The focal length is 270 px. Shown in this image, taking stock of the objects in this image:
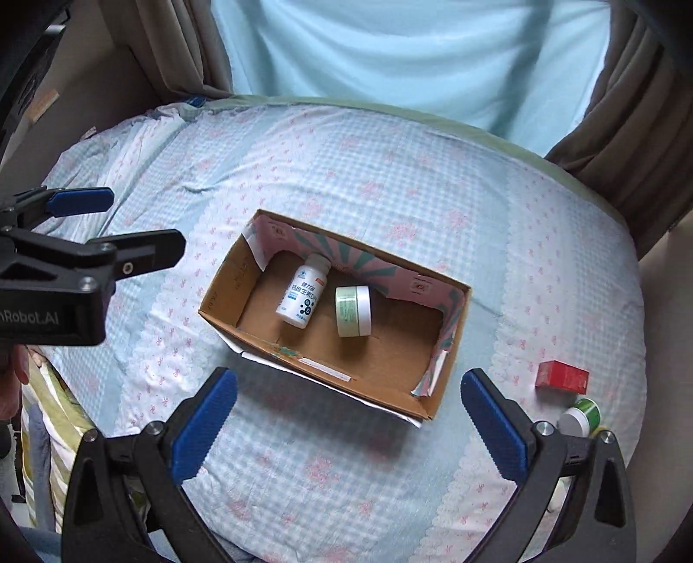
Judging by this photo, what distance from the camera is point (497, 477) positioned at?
0.955ft

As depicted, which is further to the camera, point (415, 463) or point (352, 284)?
point (352, 284)

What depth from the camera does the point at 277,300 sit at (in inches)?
16.05

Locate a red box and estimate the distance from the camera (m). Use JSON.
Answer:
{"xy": [562, 376], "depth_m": 0.303}

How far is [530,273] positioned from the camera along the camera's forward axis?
401 mm

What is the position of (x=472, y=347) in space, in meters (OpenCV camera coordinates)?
(0.193, 0.078, 0.372)

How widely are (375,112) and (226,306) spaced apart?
585mm

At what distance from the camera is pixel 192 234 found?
1.549 ft

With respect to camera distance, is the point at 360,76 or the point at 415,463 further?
the point at 360,76

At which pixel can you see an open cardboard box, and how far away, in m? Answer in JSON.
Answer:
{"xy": [225, 282], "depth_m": 0.344}

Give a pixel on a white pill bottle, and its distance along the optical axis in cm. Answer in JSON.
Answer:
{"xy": [302, 297], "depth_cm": 36.3}

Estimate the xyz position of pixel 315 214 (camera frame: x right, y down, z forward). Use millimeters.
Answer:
(-56, -149, 465)

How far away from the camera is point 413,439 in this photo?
331 millimetres

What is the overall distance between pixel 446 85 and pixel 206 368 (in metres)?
1.001

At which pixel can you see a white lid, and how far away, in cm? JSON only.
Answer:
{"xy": [364, 311], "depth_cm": 33.1}

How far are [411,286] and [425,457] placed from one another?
247 millimetres

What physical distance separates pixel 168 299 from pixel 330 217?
34.3 centimetres

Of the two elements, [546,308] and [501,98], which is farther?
[501,98]

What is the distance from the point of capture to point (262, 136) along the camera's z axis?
0.564m

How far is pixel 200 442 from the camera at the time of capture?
75 mm

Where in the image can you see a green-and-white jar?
(581, 418)

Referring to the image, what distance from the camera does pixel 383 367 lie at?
0.366m
